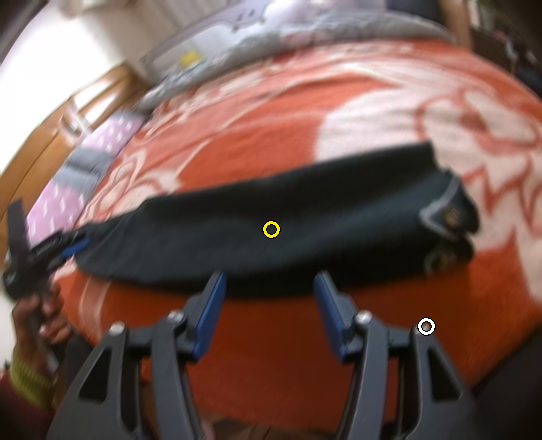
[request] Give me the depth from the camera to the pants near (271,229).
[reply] 18.3 centimetres
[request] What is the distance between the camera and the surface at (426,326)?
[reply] 6.1 centimetres
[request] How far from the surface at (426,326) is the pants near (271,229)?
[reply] 14.3 centimetres
